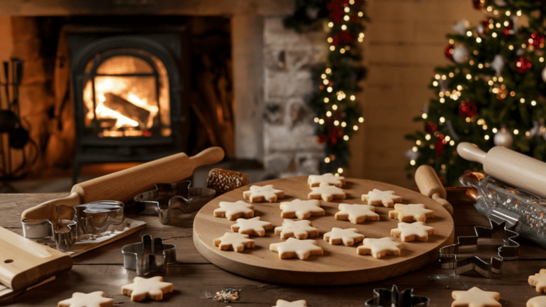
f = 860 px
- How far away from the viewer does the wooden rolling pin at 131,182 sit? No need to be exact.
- Estimated at 49 inches.
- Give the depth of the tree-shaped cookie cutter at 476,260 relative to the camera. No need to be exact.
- I'd estimate 41 inches.
